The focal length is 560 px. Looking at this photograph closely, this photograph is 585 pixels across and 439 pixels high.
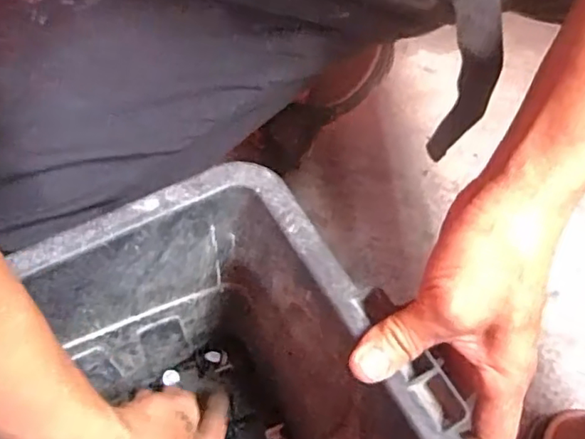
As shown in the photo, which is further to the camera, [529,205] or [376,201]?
[376,201]

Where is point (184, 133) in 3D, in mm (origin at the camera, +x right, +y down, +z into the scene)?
(-72, -56, 365)

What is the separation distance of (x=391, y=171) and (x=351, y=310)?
37.2 cm

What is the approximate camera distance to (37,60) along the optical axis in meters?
0.317

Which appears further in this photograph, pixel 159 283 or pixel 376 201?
pixel 376 201

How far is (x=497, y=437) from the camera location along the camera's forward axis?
29.5 centimetres

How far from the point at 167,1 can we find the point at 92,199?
13.2 cm

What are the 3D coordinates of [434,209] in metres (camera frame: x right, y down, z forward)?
(0.155, -0.010, 0.649)

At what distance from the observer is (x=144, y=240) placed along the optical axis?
13.59 inches

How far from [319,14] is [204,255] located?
0.587 ft

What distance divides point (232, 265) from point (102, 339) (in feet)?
0.372

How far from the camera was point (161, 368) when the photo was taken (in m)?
0.485

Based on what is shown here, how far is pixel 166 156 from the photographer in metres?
0.361

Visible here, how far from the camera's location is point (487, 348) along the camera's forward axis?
0.293 m

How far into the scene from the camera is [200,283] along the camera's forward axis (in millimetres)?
424

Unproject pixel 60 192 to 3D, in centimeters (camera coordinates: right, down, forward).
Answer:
(-14.2, -1.7, 32.7)

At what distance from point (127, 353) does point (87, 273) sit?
12.4 centimetres

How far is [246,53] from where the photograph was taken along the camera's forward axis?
37.2 centimetres

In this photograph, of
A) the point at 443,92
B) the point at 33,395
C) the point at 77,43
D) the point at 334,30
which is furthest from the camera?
the point at 443,92

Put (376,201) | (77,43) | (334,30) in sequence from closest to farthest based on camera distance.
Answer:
(77,43)
(334,30)
(376,201)

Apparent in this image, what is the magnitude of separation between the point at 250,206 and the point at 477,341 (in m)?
0.158

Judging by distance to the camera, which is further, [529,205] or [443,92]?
[443,92]

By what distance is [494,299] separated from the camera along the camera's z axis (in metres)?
0.278
